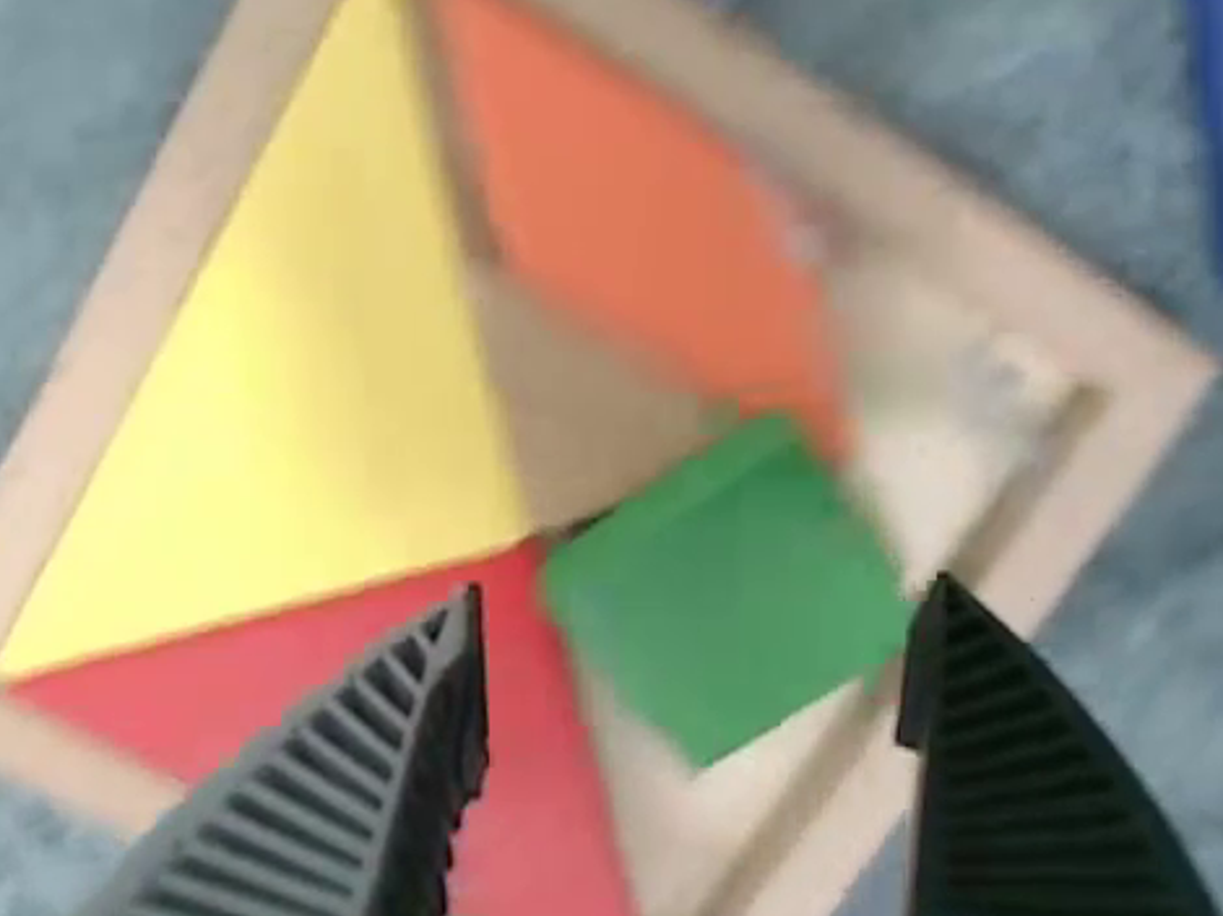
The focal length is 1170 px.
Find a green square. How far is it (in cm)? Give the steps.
Pixel: (724, 581)
Edges: (604, 683), (862, 515)
Apparent size = √((862 − 604)² + (683 − 515)²) = 308 px
Physical size ≈ 3.8 cm
Distance = focal length × physical size ÷ apparent size = 1170 × 3.8 ÷ 308 = 14.4 cm
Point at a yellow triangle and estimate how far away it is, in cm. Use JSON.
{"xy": [290, 370], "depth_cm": 14.0}
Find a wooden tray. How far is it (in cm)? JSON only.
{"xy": [141, 305], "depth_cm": 13.7}
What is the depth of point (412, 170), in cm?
13.5
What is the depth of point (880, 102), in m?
0.145
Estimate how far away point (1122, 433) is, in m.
0.146
